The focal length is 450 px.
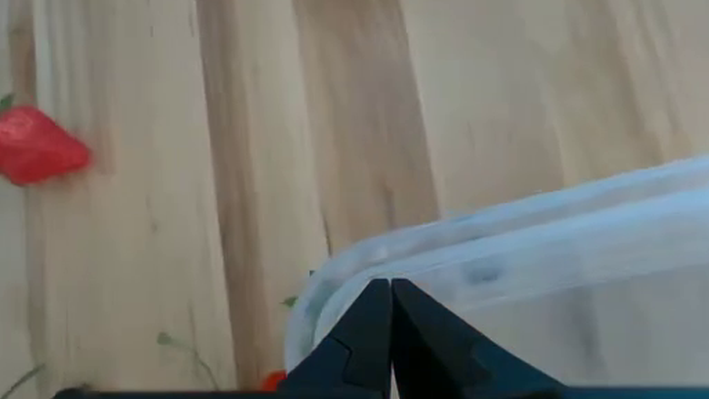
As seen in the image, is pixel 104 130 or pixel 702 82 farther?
pixel 104 130

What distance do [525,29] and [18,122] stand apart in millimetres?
198

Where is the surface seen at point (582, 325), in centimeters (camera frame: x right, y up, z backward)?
(7.5, -4.1, -14.6)

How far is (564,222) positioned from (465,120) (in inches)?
1.94

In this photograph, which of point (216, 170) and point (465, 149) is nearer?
point (465, 149)

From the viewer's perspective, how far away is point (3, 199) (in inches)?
8.06

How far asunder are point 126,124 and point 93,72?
3.3 cm

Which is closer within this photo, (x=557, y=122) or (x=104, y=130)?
(x=557, y=122)

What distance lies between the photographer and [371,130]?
0.17 metres

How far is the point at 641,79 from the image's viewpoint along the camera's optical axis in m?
0.15

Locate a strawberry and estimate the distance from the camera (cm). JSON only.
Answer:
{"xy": [18, 147], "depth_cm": 17.7}

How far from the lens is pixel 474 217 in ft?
0.52

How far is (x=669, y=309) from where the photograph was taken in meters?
0.14

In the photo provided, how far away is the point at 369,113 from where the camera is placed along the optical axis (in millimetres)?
173

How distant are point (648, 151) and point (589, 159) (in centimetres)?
1.8

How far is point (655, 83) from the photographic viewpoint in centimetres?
15.3

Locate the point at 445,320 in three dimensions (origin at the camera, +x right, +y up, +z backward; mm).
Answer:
(16, -22, -81)

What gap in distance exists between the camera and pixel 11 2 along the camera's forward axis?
0.727ft
